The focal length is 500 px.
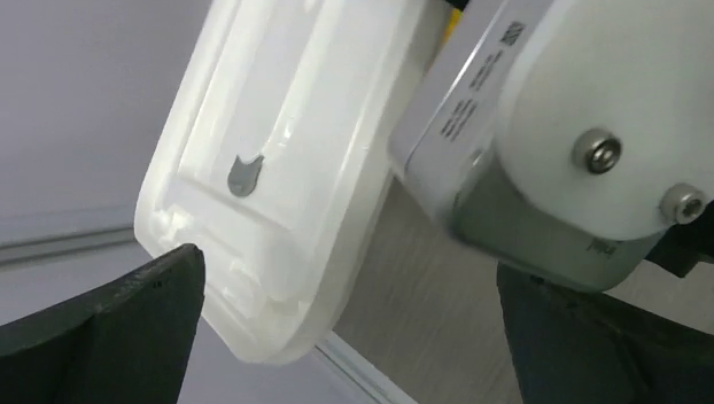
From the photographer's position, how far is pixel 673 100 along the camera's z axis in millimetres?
62

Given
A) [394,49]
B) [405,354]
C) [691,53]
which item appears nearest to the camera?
[691,53]

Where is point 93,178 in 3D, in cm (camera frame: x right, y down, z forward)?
(-38.3, -3.4, 71.8)

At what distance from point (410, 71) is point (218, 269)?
110 mm

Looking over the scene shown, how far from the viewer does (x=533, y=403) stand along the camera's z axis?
0.391 ft

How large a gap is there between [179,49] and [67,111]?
6.89 inches

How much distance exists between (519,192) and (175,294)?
9.2 cm

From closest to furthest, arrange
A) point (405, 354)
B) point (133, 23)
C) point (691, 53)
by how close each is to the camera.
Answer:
point (691, 53) < point (405, 354) < point (133, 23)

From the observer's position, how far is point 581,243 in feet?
0.235

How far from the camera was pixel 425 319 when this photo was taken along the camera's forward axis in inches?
22.27

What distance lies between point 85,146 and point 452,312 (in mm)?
539

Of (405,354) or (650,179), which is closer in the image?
(650,179)

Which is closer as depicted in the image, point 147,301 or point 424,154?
point 424,154

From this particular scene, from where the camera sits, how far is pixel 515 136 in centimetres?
6.1

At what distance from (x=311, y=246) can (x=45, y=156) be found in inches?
24.81

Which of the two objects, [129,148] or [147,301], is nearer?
[147,301]

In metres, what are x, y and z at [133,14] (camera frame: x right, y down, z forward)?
(-0.291, -0.245, 0.640)

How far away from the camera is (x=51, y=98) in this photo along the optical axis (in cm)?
61.8

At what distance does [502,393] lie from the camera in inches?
20.54

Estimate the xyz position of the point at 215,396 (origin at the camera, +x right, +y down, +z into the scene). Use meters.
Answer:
(-0.171, 0.234, 0.599)

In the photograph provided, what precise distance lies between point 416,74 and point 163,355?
0.348 ft

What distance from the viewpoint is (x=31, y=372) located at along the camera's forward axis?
0.230ft

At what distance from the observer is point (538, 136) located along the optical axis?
6.1cm
